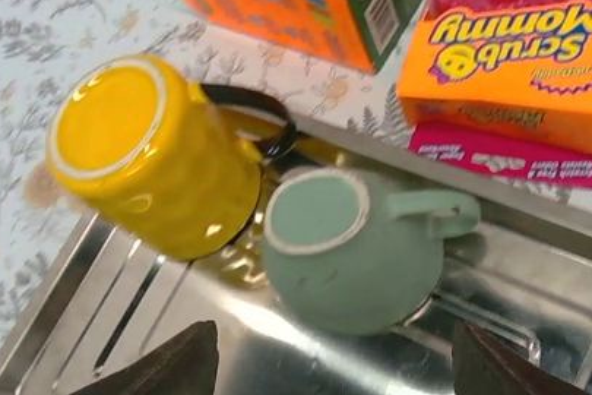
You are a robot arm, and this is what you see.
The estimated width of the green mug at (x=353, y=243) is 9 cm.
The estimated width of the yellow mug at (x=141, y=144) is 11 cm.
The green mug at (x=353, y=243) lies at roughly 25 cm from the camera.
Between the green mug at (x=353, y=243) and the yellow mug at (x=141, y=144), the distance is 11 cm.
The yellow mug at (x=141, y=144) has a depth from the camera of 27 cm.
